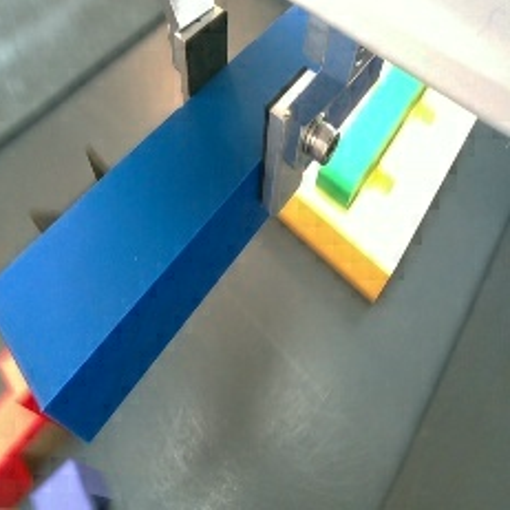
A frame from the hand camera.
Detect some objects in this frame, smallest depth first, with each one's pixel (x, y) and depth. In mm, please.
1. yellow board: [367, 241]; 327 mm
2. green block: [391, 100]; 367 mm

